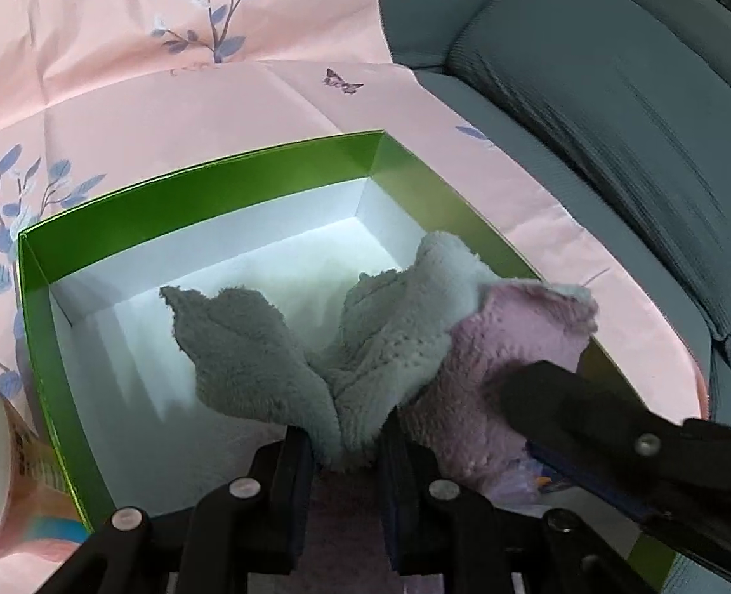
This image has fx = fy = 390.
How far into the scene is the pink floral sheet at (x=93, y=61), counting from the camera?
29.4 cm.
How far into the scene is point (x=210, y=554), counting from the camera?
5.2 cm.
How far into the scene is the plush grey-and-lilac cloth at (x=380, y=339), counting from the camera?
10.8 cm.
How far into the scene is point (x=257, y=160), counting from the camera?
17.4 cm.
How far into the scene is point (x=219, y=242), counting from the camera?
19.8 cm.
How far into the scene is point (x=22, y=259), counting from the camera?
10.6 cm.
